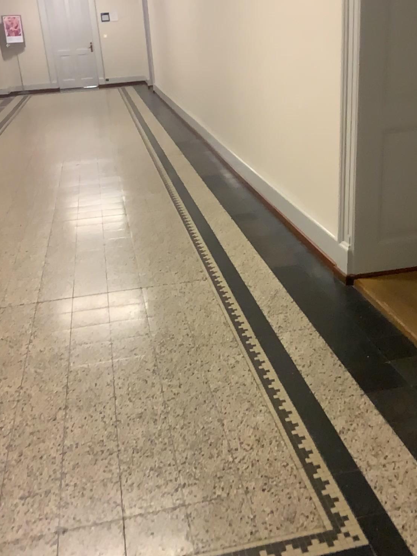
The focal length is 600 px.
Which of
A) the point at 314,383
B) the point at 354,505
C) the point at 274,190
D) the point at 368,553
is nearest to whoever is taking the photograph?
the point at 368,553

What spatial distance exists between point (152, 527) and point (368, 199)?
81.6 inches

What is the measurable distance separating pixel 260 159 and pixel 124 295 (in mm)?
2012

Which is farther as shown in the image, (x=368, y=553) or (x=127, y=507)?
(x=127, y=507)

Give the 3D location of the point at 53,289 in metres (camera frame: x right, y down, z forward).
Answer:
(-0.94, 0.07, 3.67)

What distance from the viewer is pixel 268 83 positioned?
4364mm

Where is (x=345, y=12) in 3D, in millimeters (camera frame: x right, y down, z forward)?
(669, -1298, 2911)

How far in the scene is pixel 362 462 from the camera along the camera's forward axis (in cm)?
207

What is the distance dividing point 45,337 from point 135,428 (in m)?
0.98

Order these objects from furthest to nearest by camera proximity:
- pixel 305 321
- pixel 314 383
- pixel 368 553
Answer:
pixel 305 321 → pixel 314 383 → pixel 368 553

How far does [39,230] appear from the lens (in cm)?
477

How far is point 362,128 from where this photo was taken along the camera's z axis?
3.04 meters

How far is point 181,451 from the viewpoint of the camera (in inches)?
86.9

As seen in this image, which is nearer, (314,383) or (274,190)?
(314,383)

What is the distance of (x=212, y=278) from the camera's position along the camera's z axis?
3.70 meters

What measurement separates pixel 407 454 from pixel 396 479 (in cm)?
14

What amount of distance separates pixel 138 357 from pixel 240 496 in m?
1.04

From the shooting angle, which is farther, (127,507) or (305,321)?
(305,321)

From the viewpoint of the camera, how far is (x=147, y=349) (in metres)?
2.93

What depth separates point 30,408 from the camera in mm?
2535

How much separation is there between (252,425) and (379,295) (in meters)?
1.29

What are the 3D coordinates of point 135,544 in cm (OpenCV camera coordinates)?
(-22, 80, 182)

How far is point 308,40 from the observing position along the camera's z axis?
353 centimetres
